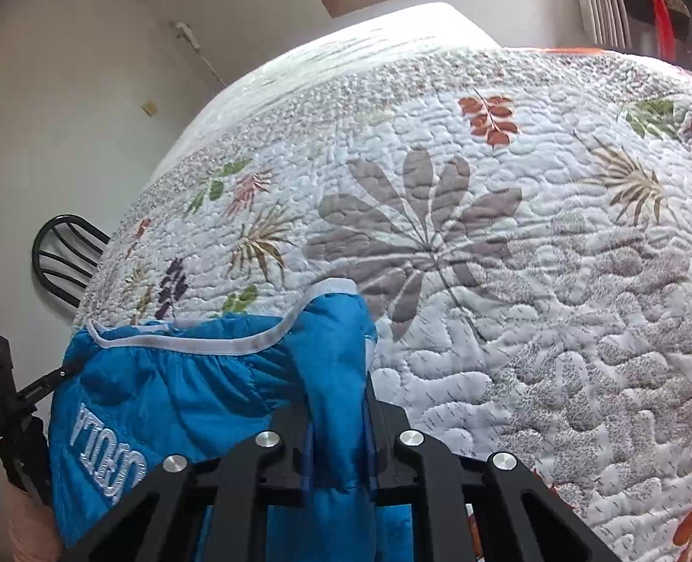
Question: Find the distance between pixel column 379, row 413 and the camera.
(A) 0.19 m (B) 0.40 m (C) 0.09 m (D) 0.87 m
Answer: (C) 0.09 m

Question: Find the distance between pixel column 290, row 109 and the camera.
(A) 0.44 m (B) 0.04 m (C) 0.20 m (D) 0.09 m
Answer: (A) 0.44 m

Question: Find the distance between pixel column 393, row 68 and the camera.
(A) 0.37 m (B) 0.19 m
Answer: (A) 0.37 m

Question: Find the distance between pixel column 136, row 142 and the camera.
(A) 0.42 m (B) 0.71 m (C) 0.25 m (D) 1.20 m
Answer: (D) 1.20 m

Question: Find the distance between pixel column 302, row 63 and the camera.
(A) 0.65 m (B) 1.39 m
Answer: (A) 0.65 m

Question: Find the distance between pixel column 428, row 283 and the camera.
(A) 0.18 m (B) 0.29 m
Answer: (A) 0.18 m

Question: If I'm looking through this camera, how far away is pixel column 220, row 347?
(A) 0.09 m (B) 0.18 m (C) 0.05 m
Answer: (B) 0.18 m

